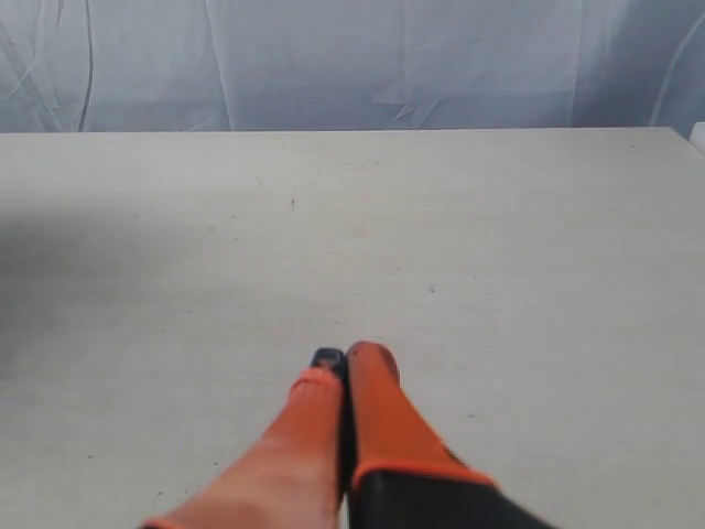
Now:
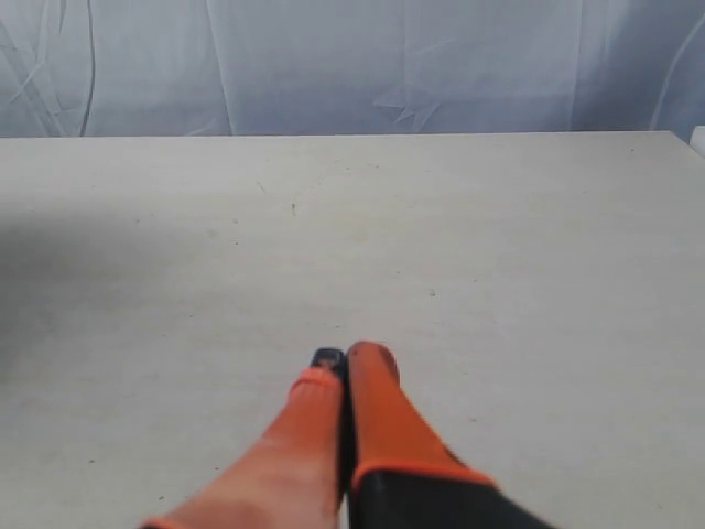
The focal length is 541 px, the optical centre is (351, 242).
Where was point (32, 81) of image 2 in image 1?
[30, 76]
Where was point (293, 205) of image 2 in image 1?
[292, 201]
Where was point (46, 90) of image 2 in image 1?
[44, 86]
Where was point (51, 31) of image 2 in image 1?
[49, 27]
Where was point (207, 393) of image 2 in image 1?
[206, 390]
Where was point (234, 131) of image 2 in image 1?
[232, 127]
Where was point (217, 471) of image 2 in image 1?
[216, 467]
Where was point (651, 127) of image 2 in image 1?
[651, 123]
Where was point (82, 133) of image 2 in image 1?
[80, 129]
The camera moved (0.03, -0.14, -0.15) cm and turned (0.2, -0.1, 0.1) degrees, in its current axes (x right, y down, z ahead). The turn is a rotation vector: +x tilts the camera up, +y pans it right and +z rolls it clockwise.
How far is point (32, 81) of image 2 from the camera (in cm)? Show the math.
Same point in image 1: (30, 76)
Lens distortion: small
With the camera's turn undone = (30, 76) rotated by (-0.2, 0.1, -0.1) degrees = (31, 79)
Shift in y = 79 - 81 = -2 px, too small to triangulate
Depth: about 77.4 cm
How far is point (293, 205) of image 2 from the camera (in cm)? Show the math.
Same point in image 1: (292, 201)
Lens distortion: small
With the camera's turn undone = (292, 201) rotated by (-0.2, 0.1, -0.1) degrees = (293, 203)
Shift in y = 203 - 205 = -2 px, too small to triangulate
Depth: about 55.0 cm
